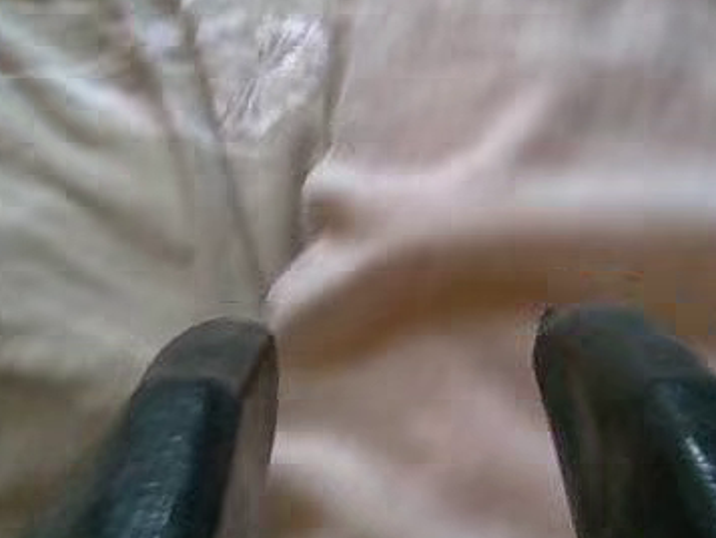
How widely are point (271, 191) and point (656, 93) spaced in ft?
0.52

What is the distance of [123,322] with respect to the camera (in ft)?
0.98

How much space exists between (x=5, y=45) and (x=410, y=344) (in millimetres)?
259

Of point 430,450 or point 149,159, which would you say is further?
point 149,159

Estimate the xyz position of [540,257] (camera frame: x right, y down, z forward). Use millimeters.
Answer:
(39, -2, 171)

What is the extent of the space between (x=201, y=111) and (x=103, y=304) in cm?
8.5

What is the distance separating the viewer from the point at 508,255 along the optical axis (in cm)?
17.3

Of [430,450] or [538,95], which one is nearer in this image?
[430,450]

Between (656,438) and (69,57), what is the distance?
1.070ft

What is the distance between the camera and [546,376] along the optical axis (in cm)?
10.6

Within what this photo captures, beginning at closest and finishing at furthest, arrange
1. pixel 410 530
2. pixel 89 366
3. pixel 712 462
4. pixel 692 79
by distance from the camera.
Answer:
pixel 712 462
pixel 410 530
pixel 692 79
pixel 89 366

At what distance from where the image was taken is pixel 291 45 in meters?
0.32

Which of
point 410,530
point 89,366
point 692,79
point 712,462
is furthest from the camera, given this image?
point 89,366

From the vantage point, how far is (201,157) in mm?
316

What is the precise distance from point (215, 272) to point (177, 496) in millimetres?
247

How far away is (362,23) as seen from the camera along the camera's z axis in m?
0.20

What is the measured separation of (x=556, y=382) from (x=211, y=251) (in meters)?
0.22

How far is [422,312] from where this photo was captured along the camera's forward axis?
176mm

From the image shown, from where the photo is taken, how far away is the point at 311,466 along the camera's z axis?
0.565ft

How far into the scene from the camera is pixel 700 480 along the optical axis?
61 mm

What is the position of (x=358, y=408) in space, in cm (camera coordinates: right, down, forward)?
(0.0, 3.0, 17.2)

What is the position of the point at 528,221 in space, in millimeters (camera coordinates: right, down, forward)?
(37, -10, 174)

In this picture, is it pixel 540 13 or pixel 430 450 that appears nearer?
pixel 430 450
